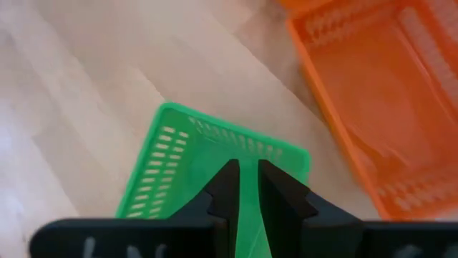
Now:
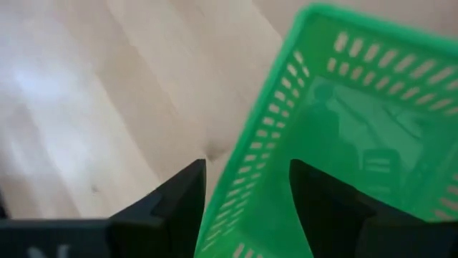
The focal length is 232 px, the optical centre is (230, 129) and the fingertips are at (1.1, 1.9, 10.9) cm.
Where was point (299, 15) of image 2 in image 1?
[159, 109]
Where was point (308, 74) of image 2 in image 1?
[187, 135]
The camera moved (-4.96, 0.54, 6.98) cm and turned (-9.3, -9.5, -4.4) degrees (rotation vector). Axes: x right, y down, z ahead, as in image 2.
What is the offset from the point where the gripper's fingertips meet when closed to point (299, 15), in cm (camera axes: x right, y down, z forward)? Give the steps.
Same point in image 1: (159, 109)
Lens distortion: small
With the camera's turn undone = (159, 109) rotated by (9.3, 9.5, 4.4) degrees = (201, 68)
Disparity in x = 201 - 299 = -98 px
Pixels from centre = 201 - 230 = -29 px
Depth = (focal length * move right - pixels from centre * move ahead) / disparity = (232 * (-4.96) - (-29) * 6.98) / (-98) = (-1150.72 - (-202.42)) / (-98) = -948.3 / (-98) = 9.7 cm
Right of the camera = (x - centre x) * depth / focal length = (299 - 230) * 9.7 / 232 = 2.9 cm
Down from the camera = (y - centre y) * depth / focal length = (15 - 129) * 9.7 / 232 = -4.8 cm
Offset = (right, down, depth) - fingertips = (2.9, -4.8, 9.7) - (1.1, 1.9, 10.9) = (1.8, -6.7, -1.2) cm
Between the fingers? no
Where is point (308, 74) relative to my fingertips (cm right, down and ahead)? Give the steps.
Same point in image 1: (187, 135)
Lens distortion: small
With the camera's turn undone = (187, 135) rotated by (9.3, 9.5, 4.4) degrees = (227, 95)
Disparity in x = 227 - 308 = -81 px
Pixels from centre = 227 - 230 = -3 px
Depth = (focal length * move right - pixels from centre * move ahead) / disparity = (232 * (-4.96) - (-3) * 6.98) / (-81) = (-1150.72 - (-20.94)) / (-81) = -1129.78 / (-81) = 13.9 cm
Right of the camera = (x - centre x) * depth / focal length = (308 - 230) * 13.9 / 232 = 4.7 cm
Down from the camera = (y - centre y) * depth / focal length = (74 - 129) * 13.9 / 232 = -3.3 cm
Offset = (right, down, depth) - fingertips = (4.7, -3.3, 13.9) - (1.1, 1.9, 10.9) = (3.6, -5.2, 3.0) cm
Between the fingers? no
